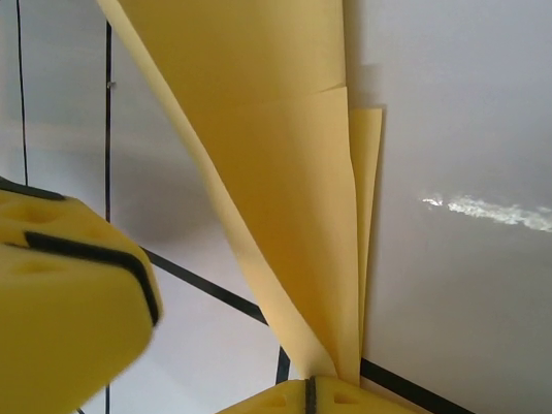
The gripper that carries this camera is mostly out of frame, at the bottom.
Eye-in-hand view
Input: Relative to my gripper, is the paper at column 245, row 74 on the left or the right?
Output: left
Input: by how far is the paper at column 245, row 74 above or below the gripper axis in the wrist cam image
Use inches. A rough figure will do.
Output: 3 up
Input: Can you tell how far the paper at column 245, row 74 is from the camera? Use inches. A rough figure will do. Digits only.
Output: 4
